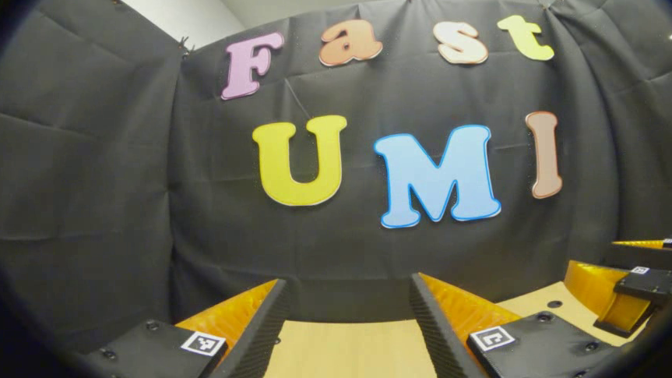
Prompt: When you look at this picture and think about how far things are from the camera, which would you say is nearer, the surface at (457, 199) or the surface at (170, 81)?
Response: That's the surface at (457, 199).

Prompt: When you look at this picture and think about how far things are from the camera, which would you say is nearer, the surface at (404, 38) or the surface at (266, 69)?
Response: That's the surface at (404, 38).

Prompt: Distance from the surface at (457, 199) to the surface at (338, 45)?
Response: About 90.6 centimeters, straight-line.

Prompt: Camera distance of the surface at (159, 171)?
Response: Close to 91.6 centimeters.

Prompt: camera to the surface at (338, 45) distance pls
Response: 95.8 centimeters or so.

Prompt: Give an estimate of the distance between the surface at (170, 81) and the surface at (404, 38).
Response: 123.7 centimeters

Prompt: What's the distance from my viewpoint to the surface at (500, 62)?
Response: Close to 78.5 centimeters.

